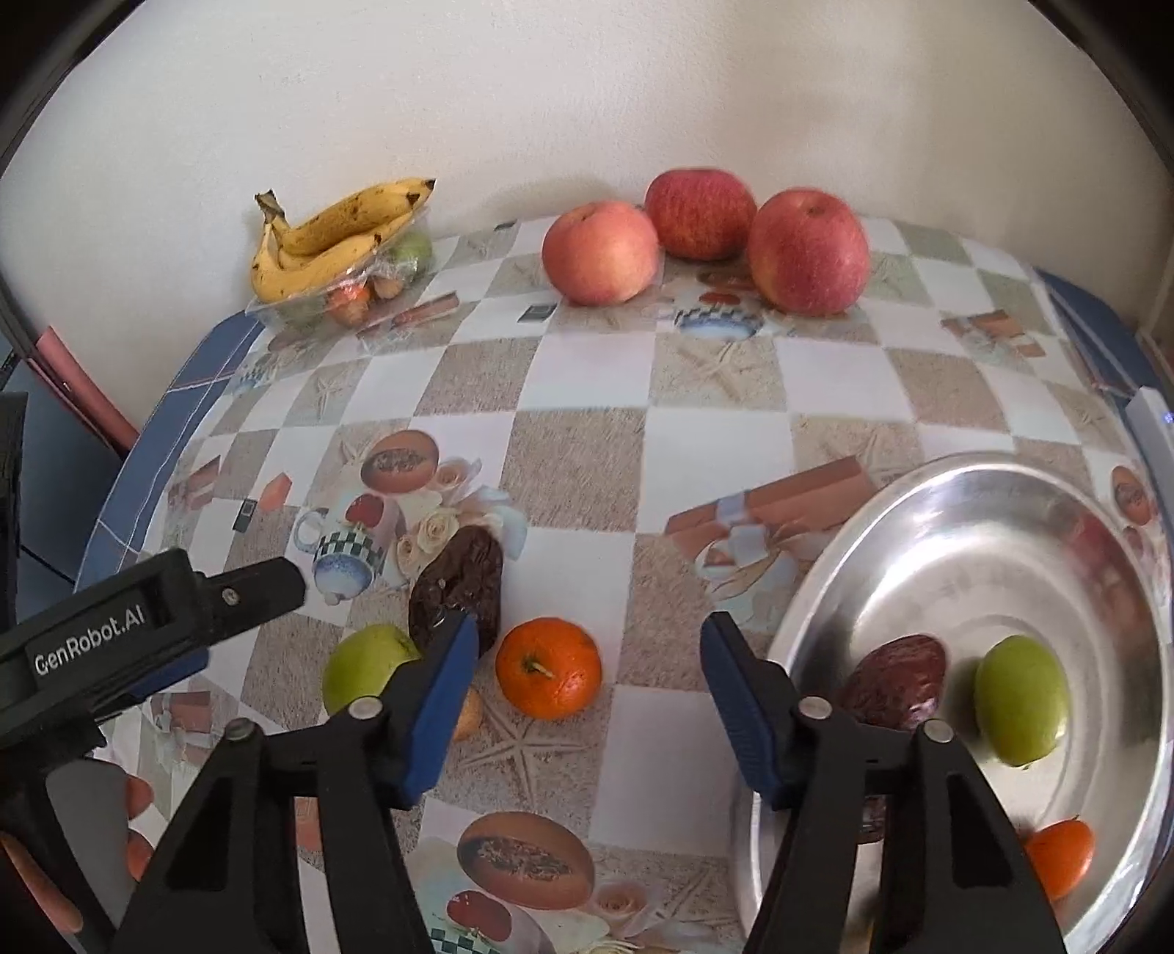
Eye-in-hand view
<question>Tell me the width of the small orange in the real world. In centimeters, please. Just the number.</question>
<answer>3.7</answer>
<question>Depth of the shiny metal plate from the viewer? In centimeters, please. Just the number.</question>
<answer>13.9</answer>
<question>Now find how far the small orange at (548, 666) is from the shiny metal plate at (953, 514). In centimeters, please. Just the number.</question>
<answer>17.0</answer>
